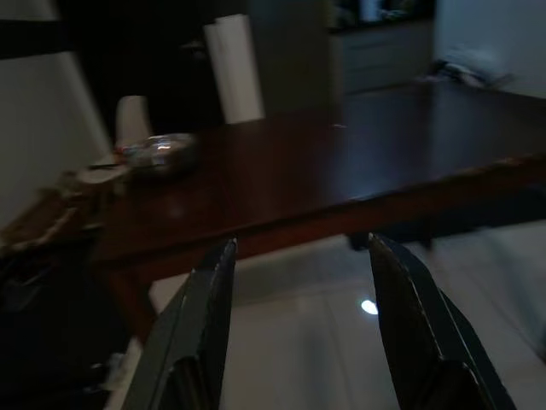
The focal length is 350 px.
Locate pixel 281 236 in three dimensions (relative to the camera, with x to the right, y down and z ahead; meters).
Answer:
(0.009, 0.044, 0.508)

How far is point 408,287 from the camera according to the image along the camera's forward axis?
3.23 inches

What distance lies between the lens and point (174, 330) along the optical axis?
0.072 metres

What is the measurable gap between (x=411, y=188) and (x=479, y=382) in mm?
490

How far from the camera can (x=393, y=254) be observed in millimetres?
93

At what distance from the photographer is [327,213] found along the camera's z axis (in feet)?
1.661

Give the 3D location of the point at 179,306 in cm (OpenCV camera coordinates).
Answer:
(-2.2, 2.3, 7.9)

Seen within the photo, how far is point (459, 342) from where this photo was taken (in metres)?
0.068

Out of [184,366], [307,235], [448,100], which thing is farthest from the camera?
[448,100]

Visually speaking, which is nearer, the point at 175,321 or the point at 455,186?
the point at 175,321

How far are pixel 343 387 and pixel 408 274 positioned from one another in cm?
94.5

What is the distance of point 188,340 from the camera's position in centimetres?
7.0

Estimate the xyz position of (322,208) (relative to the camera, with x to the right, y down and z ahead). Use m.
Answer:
(0.067, 0.005, 0.506)

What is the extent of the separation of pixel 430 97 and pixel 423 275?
0.986 m

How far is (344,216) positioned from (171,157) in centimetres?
38.3

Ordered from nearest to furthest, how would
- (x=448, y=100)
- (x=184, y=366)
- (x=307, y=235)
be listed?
(x=184, y=366)
(x=307, y=235)
(x=448, y=100)

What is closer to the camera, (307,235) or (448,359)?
(448,359)

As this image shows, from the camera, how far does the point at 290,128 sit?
2.891 ft

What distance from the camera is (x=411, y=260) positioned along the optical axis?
0.294 feet

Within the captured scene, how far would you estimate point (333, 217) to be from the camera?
50.8 cm

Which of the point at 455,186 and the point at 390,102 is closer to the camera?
the point at 455,186

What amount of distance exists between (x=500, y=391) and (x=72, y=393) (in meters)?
1.171
